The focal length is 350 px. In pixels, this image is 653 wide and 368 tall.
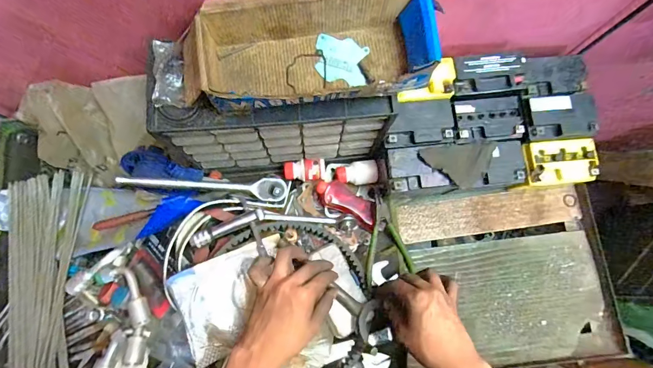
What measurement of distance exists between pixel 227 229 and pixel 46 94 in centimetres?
30.2

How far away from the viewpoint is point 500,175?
1.790 ft

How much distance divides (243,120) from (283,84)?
6.4 centimetres

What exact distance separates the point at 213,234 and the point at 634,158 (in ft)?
4.379

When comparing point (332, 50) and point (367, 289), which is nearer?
point (332, 50)

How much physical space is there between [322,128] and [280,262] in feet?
0.603

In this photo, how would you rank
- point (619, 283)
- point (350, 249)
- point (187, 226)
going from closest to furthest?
point (187, 226) → point (350, 249) → point (619, 283)

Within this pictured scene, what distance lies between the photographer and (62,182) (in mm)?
562

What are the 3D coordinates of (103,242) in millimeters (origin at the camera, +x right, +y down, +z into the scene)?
(-341, 90, 532)

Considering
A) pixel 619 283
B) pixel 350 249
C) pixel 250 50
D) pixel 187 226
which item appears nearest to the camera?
pixel 250 50

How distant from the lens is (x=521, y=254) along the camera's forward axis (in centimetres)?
60.5

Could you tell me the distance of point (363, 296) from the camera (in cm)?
53.0

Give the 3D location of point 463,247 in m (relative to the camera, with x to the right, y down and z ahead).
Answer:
(0.237, 0.110, 0.601)

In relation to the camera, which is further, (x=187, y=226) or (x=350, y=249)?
(x=350, y=249)

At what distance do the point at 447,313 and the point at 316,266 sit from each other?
17.4cm

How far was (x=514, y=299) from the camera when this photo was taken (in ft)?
1.932

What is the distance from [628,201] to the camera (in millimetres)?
1156

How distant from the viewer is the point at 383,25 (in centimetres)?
43.7

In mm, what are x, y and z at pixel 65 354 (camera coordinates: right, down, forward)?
(-387, 253, 515)

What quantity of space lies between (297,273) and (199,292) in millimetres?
147

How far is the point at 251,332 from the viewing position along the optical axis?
425 mm

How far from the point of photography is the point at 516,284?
1.946ft

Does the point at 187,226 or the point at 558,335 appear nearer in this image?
the point at 187,226
